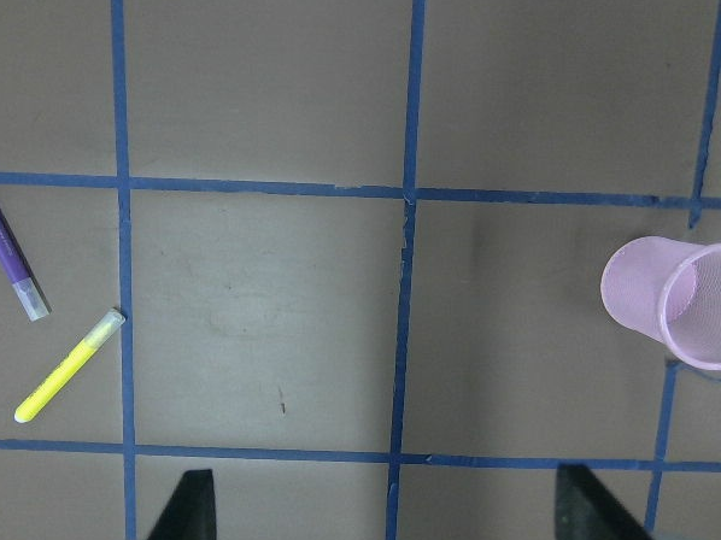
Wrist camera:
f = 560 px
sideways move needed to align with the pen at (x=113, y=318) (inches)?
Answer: Left 8.2 inches.
